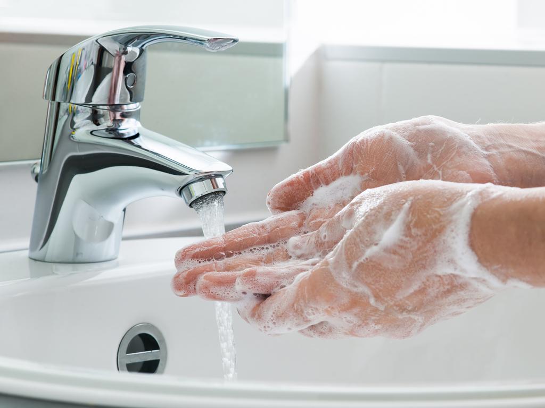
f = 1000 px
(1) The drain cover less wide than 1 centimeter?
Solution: no
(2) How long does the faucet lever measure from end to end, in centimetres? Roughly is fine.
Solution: 11 centimeters
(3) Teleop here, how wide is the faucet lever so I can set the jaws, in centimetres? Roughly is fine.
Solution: 4 centimeters
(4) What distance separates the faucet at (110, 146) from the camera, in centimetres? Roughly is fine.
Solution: 59 centimeters
